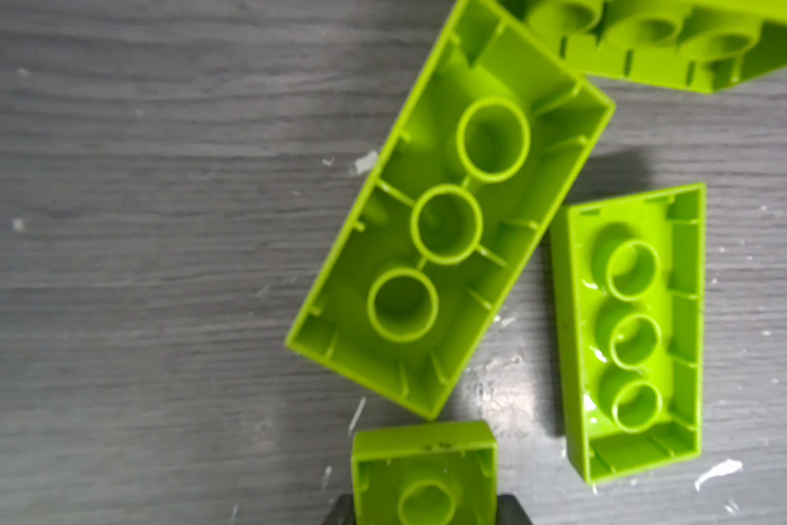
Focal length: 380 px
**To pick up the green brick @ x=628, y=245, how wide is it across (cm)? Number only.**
3.3

